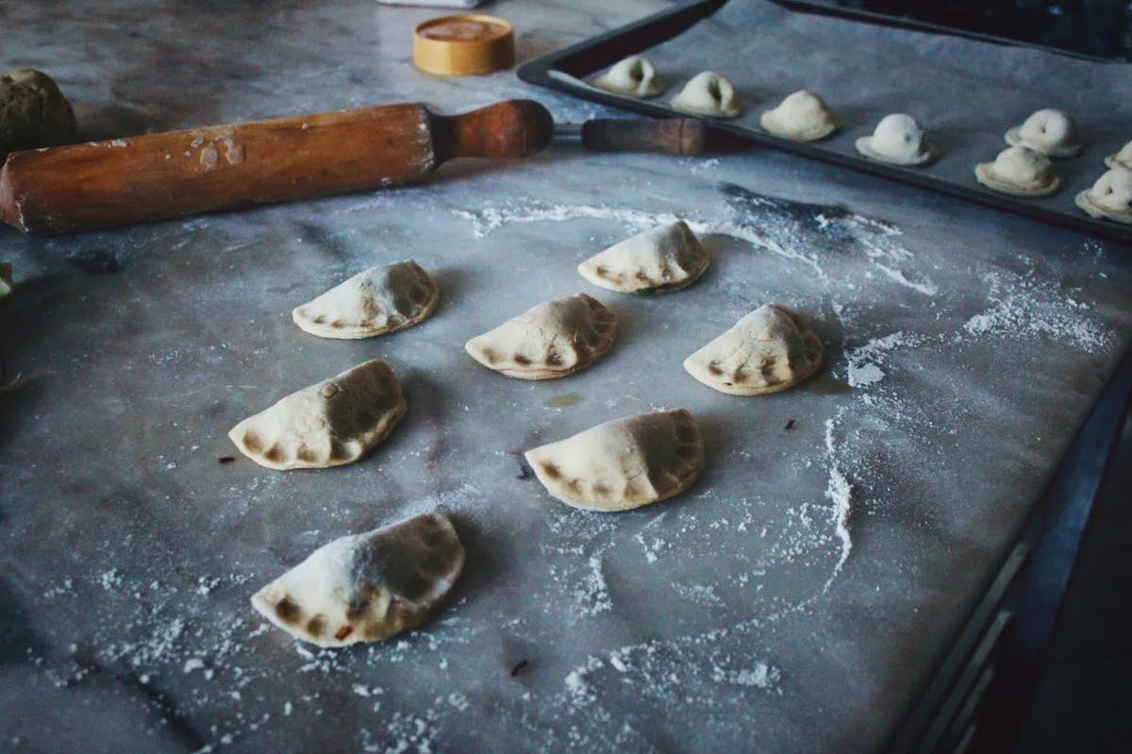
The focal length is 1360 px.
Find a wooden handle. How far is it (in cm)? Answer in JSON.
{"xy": [645, 136], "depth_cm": 85.0}
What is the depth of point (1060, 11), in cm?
99.9
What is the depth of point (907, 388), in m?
0.669
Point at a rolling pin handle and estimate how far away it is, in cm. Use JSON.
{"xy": [492, 131], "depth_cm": 82.5}
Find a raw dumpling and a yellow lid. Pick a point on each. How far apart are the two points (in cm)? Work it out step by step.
Raw dumpling: at (367, 583), depth: about 56.1 cm
Yellow lid: at (463, 45), depth: about 96.2 cm
Offset in the image plane: about 32.0 cm
Depth offset = 96.2 - 56.1 = 40.1 cm
Distance = sqrt(offset in the image plane^2 + depth offset^2) = sqrt(32.0^2 + 40.1^2) = 51.3 cm
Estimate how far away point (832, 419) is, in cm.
65.0
